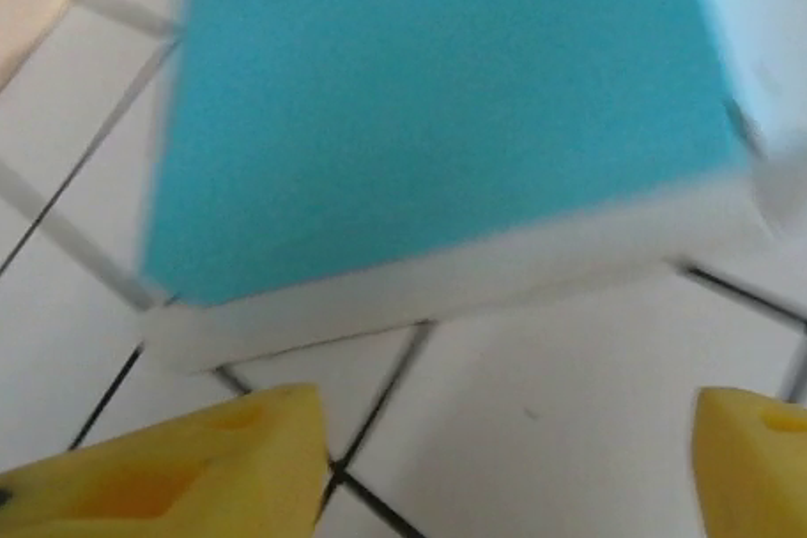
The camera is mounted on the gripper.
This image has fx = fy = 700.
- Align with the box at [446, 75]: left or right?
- Left
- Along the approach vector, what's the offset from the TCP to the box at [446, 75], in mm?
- 140 mm
